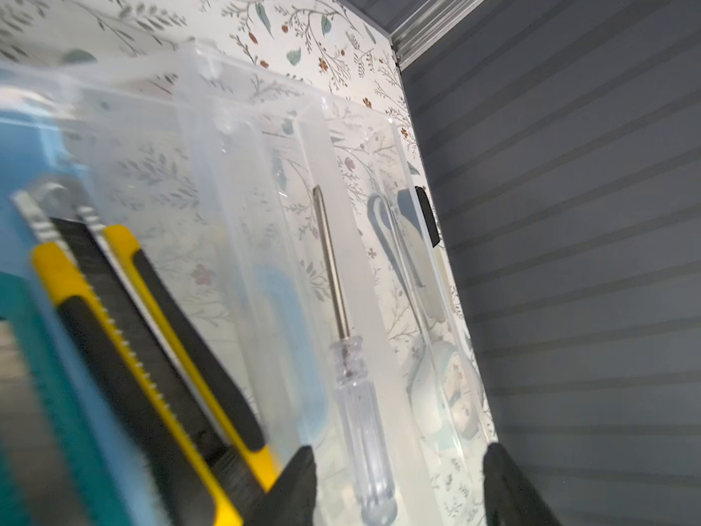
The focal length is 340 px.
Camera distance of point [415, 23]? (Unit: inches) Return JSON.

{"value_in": 21.9}

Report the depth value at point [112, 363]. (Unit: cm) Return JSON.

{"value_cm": 12.5}

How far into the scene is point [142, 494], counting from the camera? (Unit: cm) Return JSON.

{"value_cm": 12.3}

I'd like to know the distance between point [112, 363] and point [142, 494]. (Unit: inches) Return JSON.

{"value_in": 1.7}

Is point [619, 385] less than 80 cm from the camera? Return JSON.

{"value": true}

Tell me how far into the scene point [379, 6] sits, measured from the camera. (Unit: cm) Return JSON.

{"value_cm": 53.0}

